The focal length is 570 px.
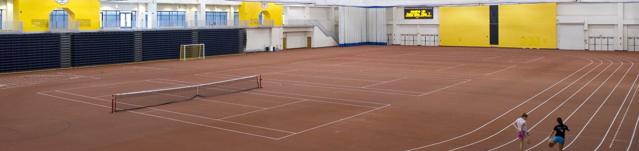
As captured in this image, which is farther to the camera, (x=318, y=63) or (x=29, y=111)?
(x=318, y=63)

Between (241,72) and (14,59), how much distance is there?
14.3m

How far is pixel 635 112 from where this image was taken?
1989cm

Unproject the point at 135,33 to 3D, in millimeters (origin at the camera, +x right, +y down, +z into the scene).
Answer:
(-14167, -3199, 43268)

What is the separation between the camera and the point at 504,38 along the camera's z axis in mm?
61476

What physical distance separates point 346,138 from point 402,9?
2138 inches

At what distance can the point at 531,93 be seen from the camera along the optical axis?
24692 mm

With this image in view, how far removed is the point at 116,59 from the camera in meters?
41.9

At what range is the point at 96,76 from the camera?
33.2m

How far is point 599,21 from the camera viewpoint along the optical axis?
54.2m

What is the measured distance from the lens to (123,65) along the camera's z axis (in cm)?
4141

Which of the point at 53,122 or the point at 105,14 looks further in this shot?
the point at 105,14

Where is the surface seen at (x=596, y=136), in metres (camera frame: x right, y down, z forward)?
(7.64, 1.68, 15.78)

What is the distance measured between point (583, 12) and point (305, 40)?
28.6 metres

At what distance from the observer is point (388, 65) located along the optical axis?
40.0 metres

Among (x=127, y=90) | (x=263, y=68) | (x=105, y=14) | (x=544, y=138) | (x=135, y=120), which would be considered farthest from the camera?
(x=105, y=14)

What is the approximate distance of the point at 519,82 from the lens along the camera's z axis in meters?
29.0

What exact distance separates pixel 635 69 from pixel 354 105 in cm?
2301

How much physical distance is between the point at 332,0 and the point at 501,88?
19.8 meters

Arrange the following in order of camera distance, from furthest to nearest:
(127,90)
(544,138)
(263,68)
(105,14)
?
1. (105,14)
2. (263,68)
3. (127,90)
4. (544,138)

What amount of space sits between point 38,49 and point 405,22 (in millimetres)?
43405

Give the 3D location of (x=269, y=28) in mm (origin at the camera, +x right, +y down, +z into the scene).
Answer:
(-5001, -4746, 56732)

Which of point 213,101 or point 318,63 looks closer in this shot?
point 213,101
